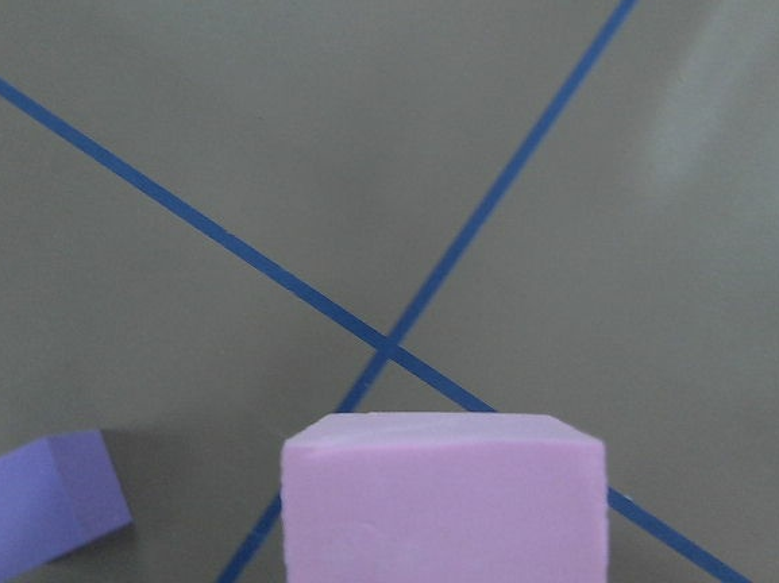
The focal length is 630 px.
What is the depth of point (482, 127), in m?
0.43
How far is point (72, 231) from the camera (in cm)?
41.4
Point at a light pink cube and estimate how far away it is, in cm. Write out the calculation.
Pixel: (398, 495)
Edges: (282, 497), (605, 497)
Apparent span = 605 - 282 = 323 px
Physical span ~ 5.7 cm
Distance from the camera = focal length * physical span / apparent span = 630 * 5.7 / 323 = 11.1 cm
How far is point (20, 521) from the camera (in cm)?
31.6
